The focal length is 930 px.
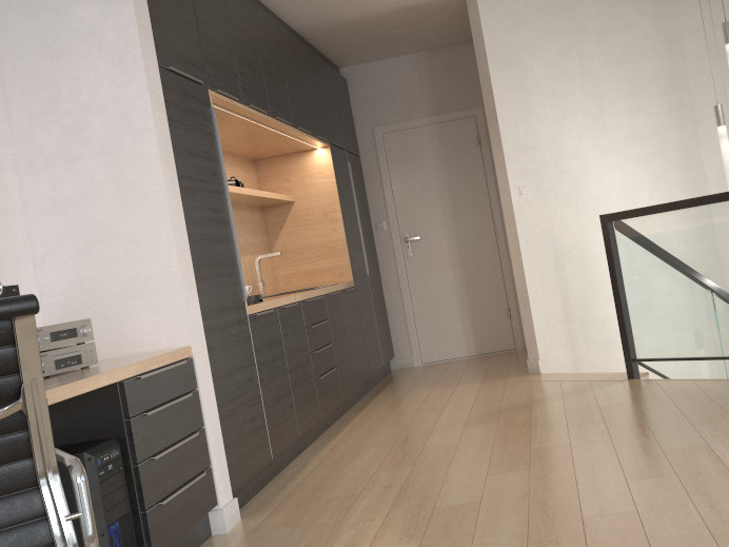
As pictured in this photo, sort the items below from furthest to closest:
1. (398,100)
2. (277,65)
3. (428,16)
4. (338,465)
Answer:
1. (398,100)
2. (428,16)
3. (277,65)
4. (338,465)

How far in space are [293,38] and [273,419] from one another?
2.96 meters

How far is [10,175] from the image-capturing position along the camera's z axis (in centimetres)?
378

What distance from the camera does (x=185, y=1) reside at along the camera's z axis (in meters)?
4.35

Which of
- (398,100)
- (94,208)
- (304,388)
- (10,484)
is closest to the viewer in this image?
(10,484)

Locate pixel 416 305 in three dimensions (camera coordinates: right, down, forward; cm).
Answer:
(46, 28, 819)

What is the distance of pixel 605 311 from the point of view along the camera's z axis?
270 inches

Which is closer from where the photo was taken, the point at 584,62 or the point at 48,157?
the point at 48,157

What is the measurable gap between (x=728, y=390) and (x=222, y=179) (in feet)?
8.97

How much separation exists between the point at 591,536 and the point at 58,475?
1680mm

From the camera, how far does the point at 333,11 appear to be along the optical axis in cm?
638

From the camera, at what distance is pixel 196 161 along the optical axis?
13.6ft

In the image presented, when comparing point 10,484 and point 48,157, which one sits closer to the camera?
point 10,484

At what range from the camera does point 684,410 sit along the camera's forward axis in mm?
4396

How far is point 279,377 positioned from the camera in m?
4.80

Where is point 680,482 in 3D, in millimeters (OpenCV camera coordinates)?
(1111, 735, 3248)

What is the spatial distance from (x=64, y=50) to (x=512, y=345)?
5157 mm

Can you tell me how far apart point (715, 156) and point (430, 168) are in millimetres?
2413

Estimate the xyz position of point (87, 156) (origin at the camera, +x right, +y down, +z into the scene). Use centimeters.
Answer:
(-110, -47, 378)

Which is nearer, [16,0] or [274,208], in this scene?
[16,0]

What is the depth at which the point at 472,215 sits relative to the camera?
8.06 metres

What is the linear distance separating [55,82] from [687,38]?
5.66 meters

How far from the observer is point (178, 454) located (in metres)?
3.44
